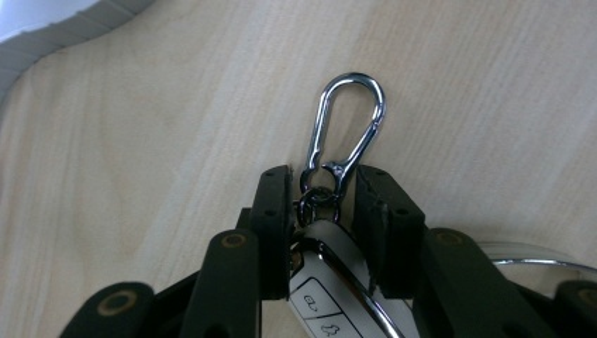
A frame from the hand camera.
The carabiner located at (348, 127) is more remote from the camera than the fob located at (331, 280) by 2.5 cm.
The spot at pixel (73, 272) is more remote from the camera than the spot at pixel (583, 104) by 2.8 cm.
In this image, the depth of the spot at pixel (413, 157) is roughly 10.7 cm.
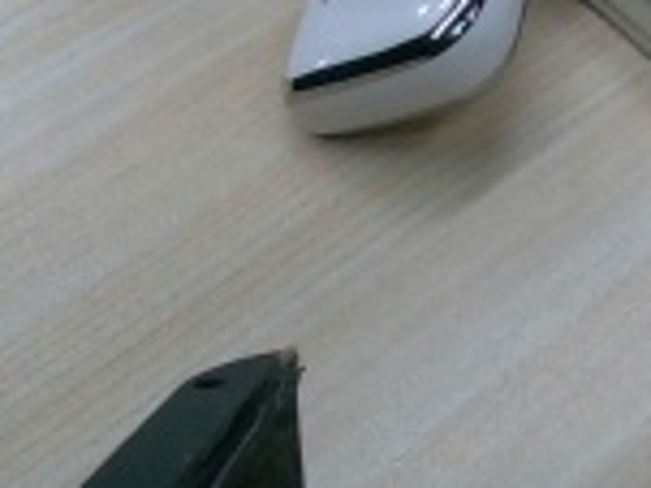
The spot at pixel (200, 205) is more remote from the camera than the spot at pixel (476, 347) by 2.2 cm.
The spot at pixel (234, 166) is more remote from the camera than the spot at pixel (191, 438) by 8.4 cm.
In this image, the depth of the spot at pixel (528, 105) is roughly 16.5 cm.
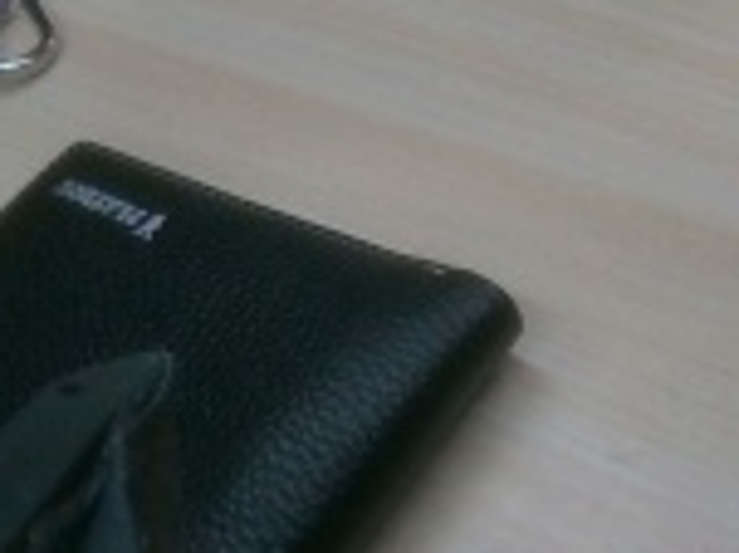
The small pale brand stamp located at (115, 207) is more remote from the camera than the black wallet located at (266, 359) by 3.4 cm.
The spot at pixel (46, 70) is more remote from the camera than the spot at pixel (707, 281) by 9.2 cm.
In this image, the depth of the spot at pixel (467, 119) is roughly 21.6 cm.
